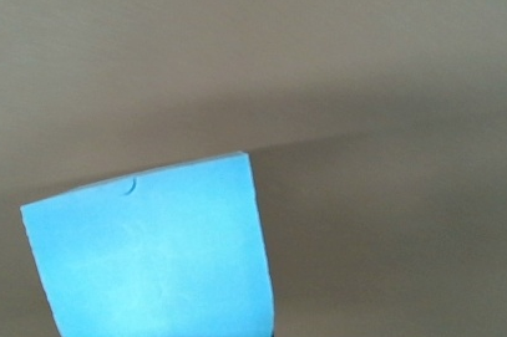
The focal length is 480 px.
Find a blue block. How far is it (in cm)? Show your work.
Location: (152, 261)
Opposite edges: (52, 310), (266, 257)
Size in pixels = √((266 − 52)² + (310 − 257)²) = 220 px
Real size ≈ 5.9 cm
Depth = focal length × real size / size in pixels = 480 × 5.9 / 220 = 12.9 cm
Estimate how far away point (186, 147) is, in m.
0.21
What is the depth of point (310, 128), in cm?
20.8
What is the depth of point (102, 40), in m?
0.20
